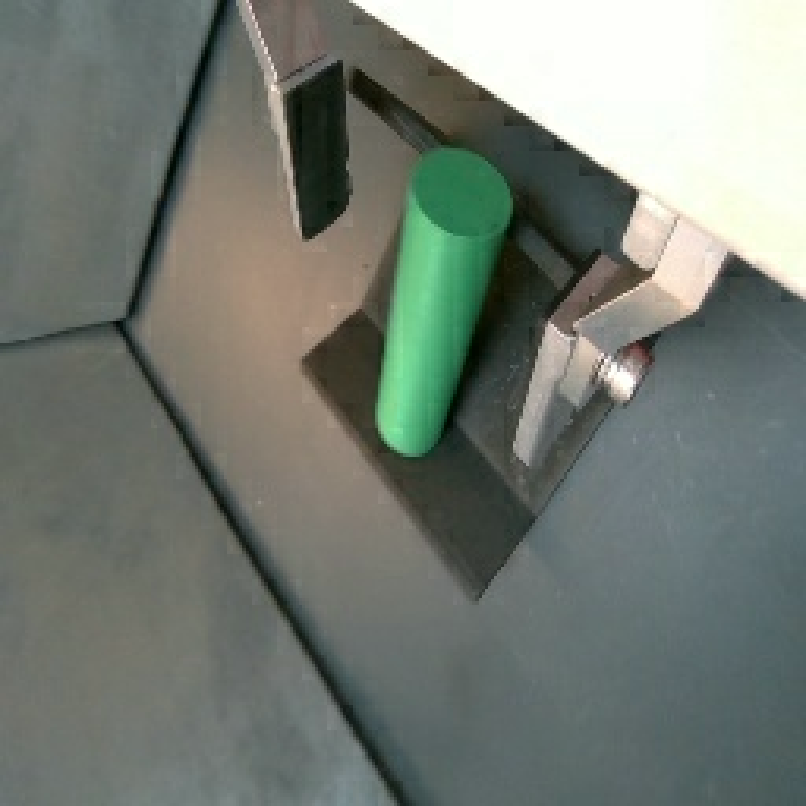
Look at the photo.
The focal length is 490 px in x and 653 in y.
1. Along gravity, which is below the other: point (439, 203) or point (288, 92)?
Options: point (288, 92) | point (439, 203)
point (439, 203)
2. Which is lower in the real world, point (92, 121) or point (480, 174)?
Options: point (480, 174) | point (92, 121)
point (92, 121)
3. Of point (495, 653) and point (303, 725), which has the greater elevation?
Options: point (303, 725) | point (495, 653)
point (303, 725)
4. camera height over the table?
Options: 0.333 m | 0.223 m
0.223 m
